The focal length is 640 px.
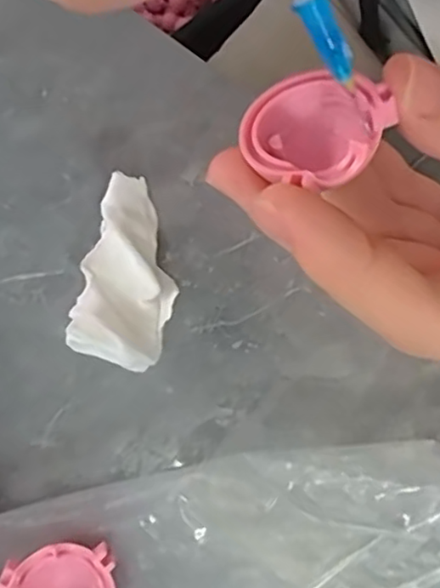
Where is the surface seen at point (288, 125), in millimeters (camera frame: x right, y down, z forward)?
(15, -38, 142)

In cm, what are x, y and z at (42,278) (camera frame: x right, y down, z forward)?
(-5.9, -0.5, 21.4)

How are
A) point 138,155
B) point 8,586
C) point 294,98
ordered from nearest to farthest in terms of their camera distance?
1. point 294,98
2. point 8,586
3. point 138,155

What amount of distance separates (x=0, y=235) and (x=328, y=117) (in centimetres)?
12.8

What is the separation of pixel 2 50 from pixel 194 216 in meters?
0.098

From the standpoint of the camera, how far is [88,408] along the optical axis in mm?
205

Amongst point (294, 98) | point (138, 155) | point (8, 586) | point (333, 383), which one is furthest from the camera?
point (138, 155)

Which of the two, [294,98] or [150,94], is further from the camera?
[150,94]

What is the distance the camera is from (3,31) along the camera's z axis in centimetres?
23.3

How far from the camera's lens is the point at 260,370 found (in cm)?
20.1

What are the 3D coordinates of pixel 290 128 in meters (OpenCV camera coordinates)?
(0.016, -0.037, 0.142)

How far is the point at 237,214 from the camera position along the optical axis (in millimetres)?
212

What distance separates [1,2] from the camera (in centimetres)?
23.5

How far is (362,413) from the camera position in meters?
0.196

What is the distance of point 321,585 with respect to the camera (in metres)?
0.181

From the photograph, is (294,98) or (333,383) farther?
(333,383)

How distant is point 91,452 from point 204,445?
0.116 feet

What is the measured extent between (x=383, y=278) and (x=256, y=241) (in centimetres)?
9.1

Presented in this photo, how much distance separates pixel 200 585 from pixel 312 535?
0.036 m

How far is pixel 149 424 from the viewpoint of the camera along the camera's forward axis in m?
0.202

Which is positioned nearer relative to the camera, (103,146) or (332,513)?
(332,513)

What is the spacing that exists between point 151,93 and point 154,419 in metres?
0.111

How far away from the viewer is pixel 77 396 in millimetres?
206
